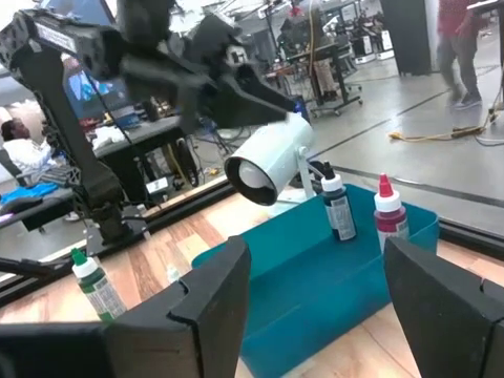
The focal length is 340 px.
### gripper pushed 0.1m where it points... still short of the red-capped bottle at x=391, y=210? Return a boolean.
true

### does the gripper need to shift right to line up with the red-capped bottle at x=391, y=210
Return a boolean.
true

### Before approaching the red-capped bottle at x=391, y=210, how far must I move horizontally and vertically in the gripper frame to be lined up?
right by 0.105m, down by 0.096m

